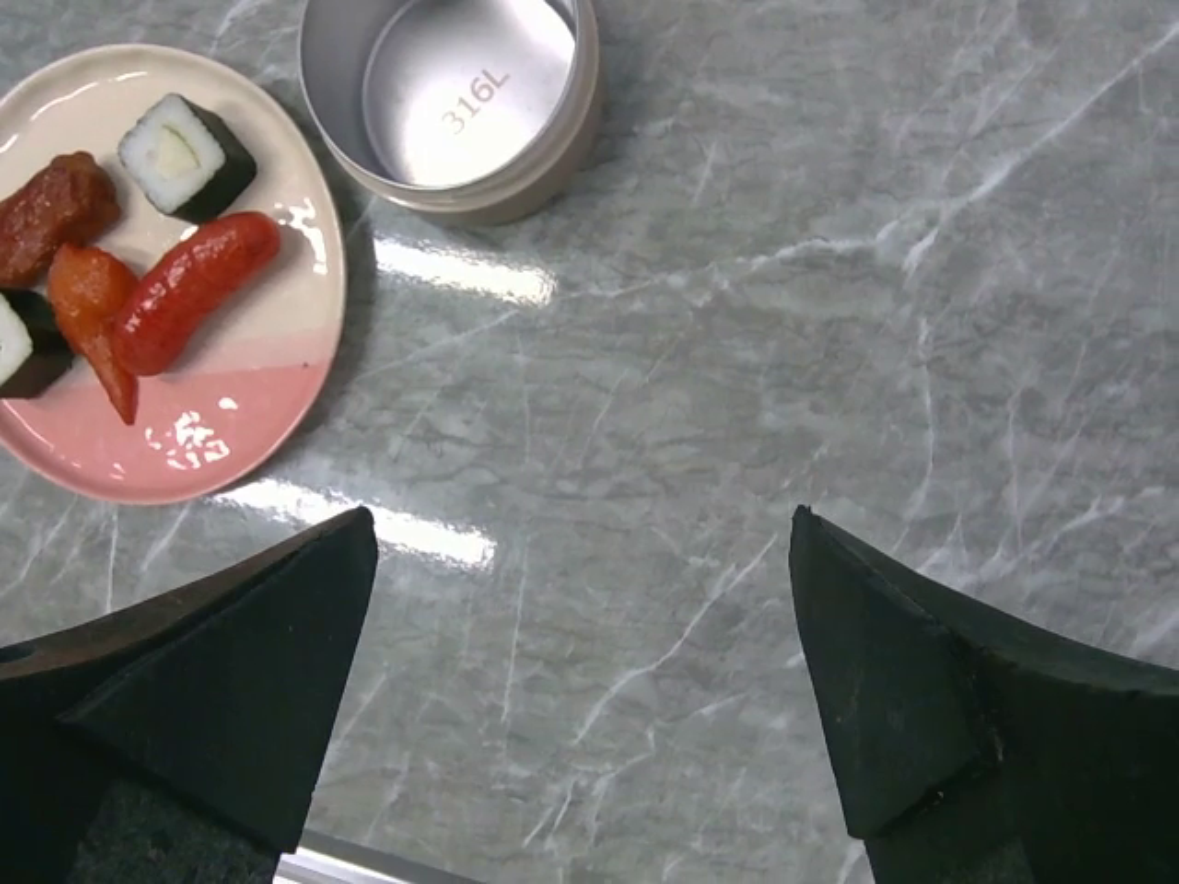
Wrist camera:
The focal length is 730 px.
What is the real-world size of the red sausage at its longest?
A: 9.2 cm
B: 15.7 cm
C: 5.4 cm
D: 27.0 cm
A: 9.2 cm
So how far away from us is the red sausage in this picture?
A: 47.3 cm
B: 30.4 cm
B: 30.4 cm
